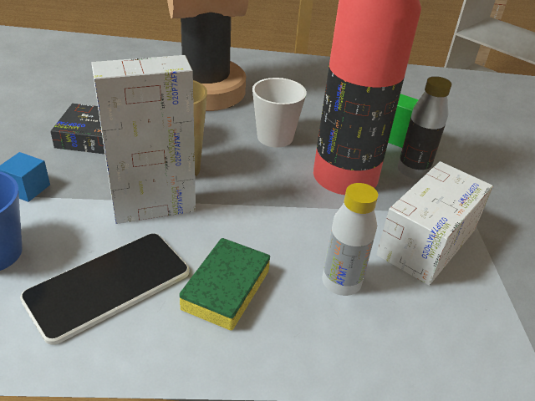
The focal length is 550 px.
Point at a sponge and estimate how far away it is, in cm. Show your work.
Position in the image: (225, 283)
Opposite edges: (199, 266), (251, 298)
Apparent span = √((251 − 199)² + (298 − 266)²) = 61 px
Physical span ≈ 6.2 cm
Distance from the camera = focal length × physical span / apparent span = 550 × 6.2 / 61 = 55.9 cm
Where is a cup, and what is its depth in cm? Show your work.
Position in the image: (277, 115)
Opposite edges: (266, 144), (282, 79)
Apparent span = √((282 − 266)² + (144 − 79)²) = 67 px
Physical span ≈ 9.6 cm
Distance from the camera = focal length × physical span / apparent span = 550 × 9.6 / 67 = 78.8 cm
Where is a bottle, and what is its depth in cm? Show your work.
Position in the image: (351, 241)
Opposite edges: (330, 233), (372, 244)
Apparent span = √((372 − 330)² + (244 − 233)²) = 43 px
Physical span ≈ 4.1 cm
Distance from the camera = focal length × physical span / apparent span = 550 × 4.1 / 43 = 52.4 cm
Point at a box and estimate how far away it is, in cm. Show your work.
Position in the image: (147, 134)
Opposite edges: (104, 143), (193, 129)
Apparent span = √((193 − 104)² + (143 − 129)²) = 90 px
Physical span ≈ 9.3 cm
Distance from the camera = focal length × physical span / apparent span = 550 × 9.3 / 90 = 56.8 cm
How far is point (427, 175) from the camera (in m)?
0.624
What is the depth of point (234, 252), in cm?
57.3
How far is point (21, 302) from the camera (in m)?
0.536
